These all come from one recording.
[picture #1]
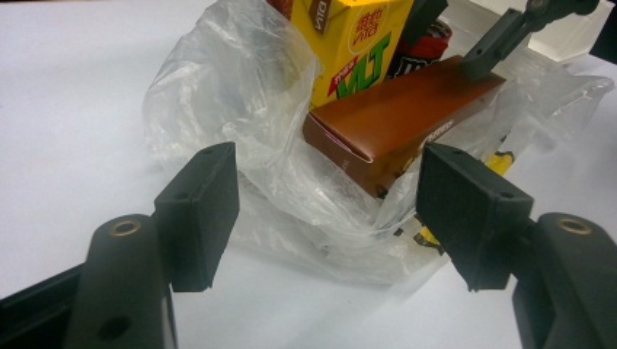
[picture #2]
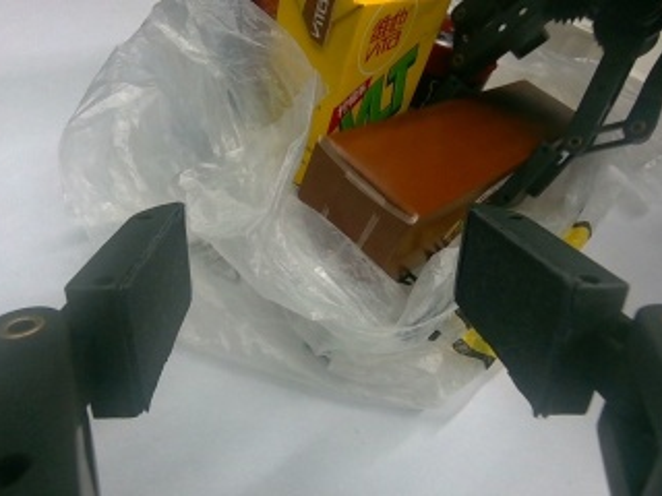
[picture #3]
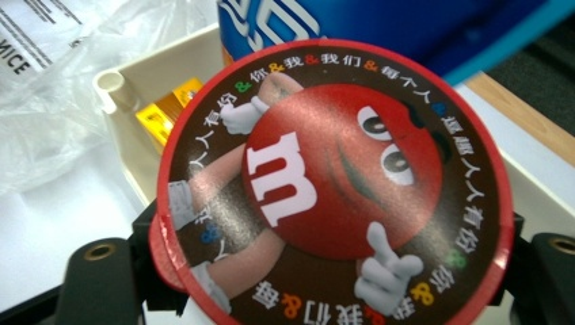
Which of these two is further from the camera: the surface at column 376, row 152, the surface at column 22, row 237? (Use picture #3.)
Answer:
It's the surface at column 22, row 237.
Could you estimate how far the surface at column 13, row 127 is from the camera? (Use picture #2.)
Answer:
That's 23.0 cm.
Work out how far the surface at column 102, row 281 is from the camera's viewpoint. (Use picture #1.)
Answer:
The camera is 5.6 cm from the surface at column 102, row 281.
